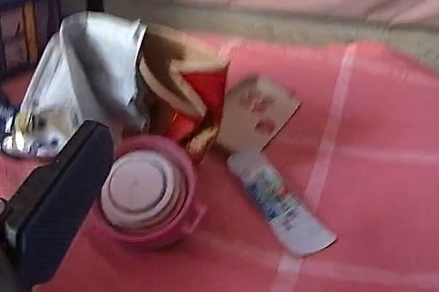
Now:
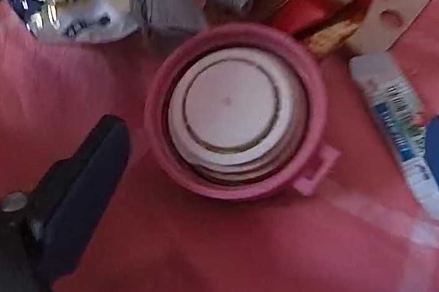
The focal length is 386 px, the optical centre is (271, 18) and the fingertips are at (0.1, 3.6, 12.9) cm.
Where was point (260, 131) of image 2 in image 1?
[156, 198]
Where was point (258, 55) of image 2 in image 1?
[152, 154]
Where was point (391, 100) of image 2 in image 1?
[260, 181]
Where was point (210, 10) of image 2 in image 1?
[125, 131]
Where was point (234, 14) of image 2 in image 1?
[138, 132]
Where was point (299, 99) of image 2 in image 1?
[179, 177]
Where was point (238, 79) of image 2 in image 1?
[141, 169]
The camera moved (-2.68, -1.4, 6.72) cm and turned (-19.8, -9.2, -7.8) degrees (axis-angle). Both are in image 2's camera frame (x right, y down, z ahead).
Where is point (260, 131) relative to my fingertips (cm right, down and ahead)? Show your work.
Match in image 1: (156, 198)
Lens distortion: too large to triangulate
Depth: about 10.4 cm
Right of the camera: about -0.3 cm
Down from the camera: about 3.2 cm
Offset = (right, down, depth) - fingertips = (-0.3, 3.2, 10.4) - (0.1, 3.6, 12.9) = (-0.4, -0.4, -2.5) cm
Between the fingers? maybe
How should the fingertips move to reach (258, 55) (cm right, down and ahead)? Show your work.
Match in image 1: (152, 154)
Lens distortion: too large to triangulate
Depth: about 11.4 cm
Right of the camera = (x - centre x) * depth / focal length = (258 - 271) * 11.4 / 386 = -0.4 cm
Down from the camera = (y - centre y) * depth / focal length = (55 - 18) * 11.4 / 386 = 1.1 cm
Offset = (right, down, depth) - fingertips = (-0.4, 1.1, 11.4) - (0.1, 3.6, 12.9) = (-0.5, -2.5, -1.5) cm
Between the fingers? no
